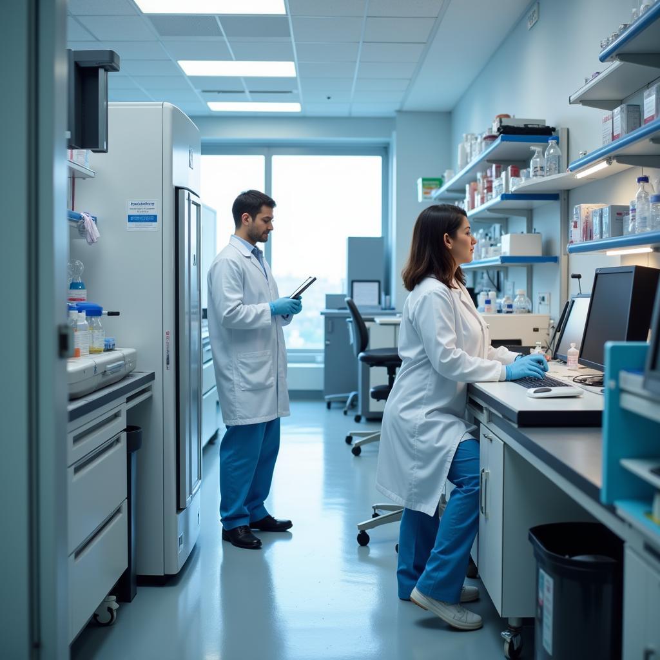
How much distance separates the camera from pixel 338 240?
273 inches

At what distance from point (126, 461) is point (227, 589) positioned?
0.60 metres

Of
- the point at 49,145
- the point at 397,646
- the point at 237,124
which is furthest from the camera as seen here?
the point at 237,124

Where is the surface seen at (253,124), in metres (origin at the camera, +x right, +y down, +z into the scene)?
(-0.75, -2.02, 6.55)

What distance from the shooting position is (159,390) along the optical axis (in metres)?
2.44

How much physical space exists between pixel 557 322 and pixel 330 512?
1.52 metres

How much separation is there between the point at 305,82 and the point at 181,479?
3.91m

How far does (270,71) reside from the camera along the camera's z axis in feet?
17.0

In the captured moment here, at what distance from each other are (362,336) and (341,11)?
80.5 inches

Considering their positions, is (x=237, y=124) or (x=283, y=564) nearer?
(x=283, y=564)

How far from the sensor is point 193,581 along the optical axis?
244 centimetres

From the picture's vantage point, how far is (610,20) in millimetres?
2801

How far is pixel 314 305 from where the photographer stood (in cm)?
700

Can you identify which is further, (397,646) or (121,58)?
(121,58)

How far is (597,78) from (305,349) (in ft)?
16.2

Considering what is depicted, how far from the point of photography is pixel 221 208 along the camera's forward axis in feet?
22.8

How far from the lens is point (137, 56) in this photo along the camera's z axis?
482 centimetres

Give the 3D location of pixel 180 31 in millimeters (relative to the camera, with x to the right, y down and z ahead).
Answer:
(-968, -1939, 4320)

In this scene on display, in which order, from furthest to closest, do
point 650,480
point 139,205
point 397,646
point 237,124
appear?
point 237,124
point 139,205
point 397,646
point 650,480

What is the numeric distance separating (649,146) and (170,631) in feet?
7.10

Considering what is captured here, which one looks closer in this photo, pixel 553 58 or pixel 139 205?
pixel 139 205

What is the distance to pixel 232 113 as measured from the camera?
6.41 m

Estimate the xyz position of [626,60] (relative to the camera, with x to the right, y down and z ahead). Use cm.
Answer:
(94, -85, 210)
